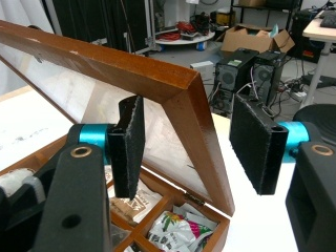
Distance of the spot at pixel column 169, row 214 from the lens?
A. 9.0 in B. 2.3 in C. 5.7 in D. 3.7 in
A.
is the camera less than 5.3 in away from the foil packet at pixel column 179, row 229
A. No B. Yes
A.
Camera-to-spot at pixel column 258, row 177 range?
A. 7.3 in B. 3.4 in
B.
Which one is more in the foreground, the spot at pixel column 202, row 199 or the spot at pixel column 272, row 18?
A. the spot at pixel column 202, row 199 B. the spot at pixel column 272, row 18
A.
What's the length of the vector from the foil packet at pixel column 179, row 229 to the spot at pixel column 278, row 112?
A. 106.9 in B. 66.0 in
B.
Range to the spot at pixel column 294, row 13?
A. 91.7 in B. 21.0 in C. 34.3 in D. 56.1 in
A.
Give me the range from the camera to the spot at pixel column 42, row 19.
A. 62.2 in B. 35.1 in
A.
